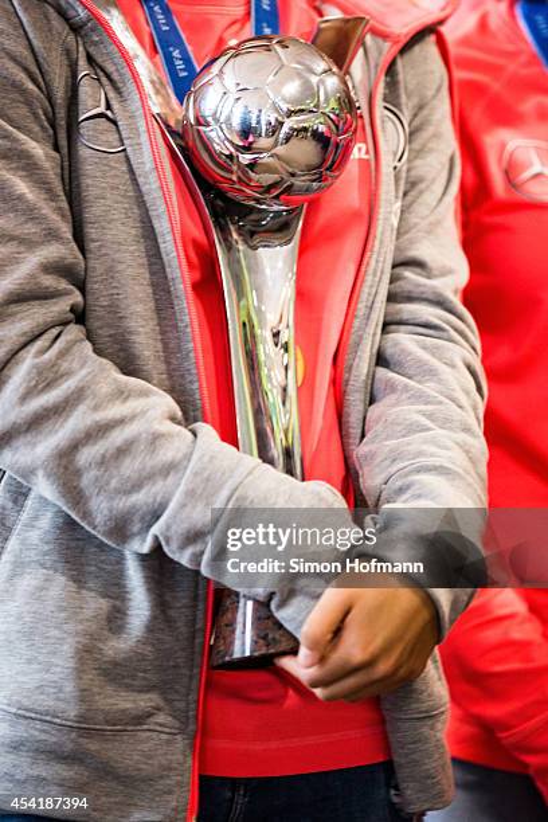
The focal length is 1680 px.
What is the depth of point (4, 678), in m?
1.143
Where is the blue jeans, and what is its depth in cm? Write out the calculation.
Location: (302, 795)
Edge pixels: (200, 801), (391, 793)
Size in pixels = sqrt((391 - 200)^2 + (801 - 793)^2) = 191 px
Actual size ≈ 13.8 cm
Distance = focal length * actual size / size in pixels = 1680 * 13.8 / 191 = 121.4 cm
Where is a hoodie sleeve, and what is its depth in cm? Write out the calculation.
Location: (425, 343)
Edge pixels: (429, 36), (441, 633)
Size in pixels = sqrt((441 - 429)^2 + (633 - 36)^2) = 597 px
Actual size ≈ 45.9 cm
Distance = focal length * actual size / size in pixels = 1680 * 45.9 / 597 = 129.2 cm
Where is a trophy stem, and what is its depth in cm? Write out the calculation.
Location: (258, 387)
Edge pixels: (254, 665), (262, 210)
Size in pixels = sqrt((262 - 254)^2 + (665 - 210)^2) = 455 px
Actual size ≈ 33.5 cm
Distance = focal length * actual size / size in pixels = 1680 * 33.5 / 455 = 123.7 cm
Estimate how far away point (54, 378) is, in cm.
114.2
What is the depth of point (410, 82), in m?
1.399
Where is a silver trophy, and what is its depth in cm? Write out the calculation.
Location: (258, 230)
Edge pixels: (247, 665), (274, 36)
Size in pixels = sqrt((274 - 247)^2 + (665 - 36)^2) = 630 px
Actual size ≈ 45.3 cm
Distance = focal length * actual size / size in pixels = 1680 * 45.3 / 630 = 120.8 cm
